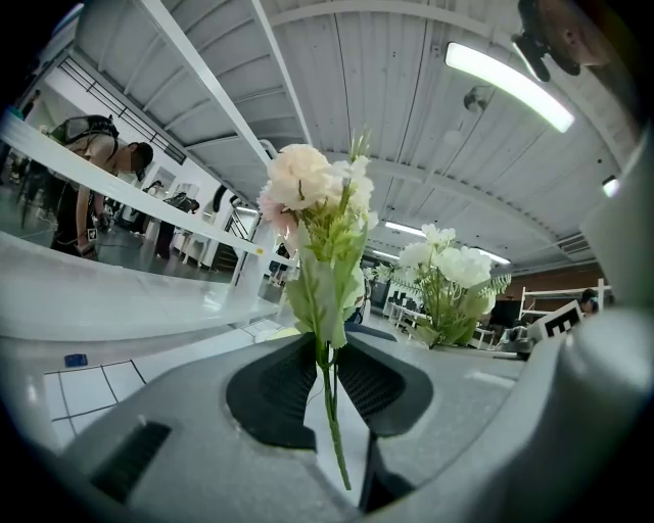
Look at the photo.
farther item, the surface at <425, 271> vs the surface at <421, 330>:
The surface at <425, 271>
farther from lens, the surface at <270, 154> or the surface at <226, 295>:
The surface at <226, 295>
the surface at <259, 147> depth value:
58.3 cm
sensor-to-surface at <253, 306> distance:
107.4 cm
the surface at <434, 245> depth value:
22.2 cm
